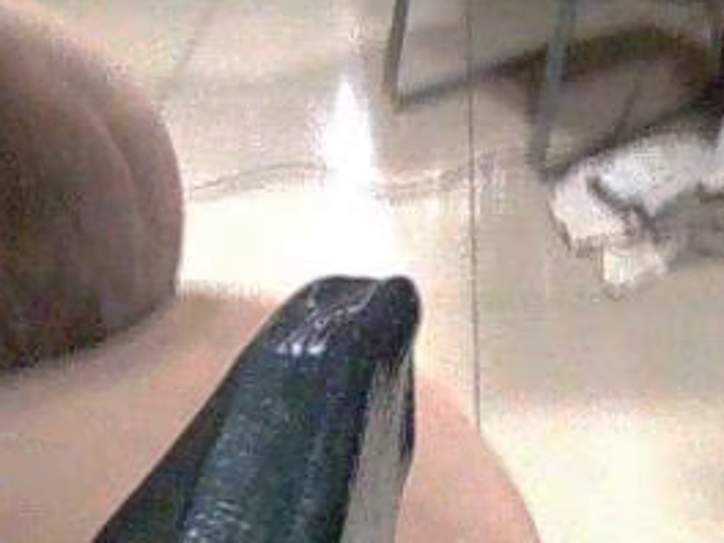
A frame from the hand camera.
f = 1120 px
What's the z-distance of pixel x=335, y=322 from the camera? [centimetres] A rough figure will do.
8 centimetres
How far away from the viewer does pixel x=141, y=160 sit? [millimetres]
810 millimetres
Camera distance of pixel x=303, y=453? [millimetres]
70 millimetres
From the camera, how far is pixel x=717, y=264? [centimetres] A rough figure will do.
145 centimetres
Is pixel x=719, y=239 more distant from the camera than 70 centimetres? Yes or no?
yes
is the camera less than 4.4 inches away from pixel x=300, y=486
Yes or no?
yes
